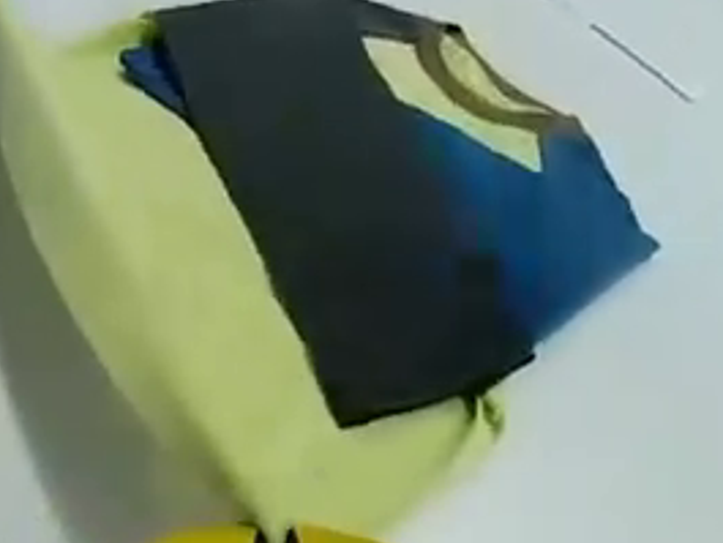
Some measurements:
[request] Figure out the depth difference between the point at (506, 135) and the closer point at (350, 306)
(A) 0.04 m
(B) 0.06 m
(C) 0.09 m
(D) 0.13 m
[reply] C
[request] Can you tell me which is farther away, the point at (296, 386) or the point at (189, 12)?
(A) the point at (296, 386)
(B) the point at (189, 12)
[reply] B
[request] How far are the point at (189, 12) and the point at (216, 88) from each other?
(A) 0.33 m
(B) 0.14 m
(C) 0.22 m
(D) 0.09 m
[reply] D
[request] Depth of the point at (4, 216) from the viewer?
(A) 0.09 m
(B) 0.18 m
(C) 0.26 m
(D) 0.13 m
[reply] C
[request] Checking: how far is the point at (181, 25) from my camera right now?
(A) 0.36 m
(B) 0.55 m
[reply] A
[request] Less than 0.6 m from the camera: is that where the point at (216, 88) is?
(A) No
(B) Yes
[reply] B
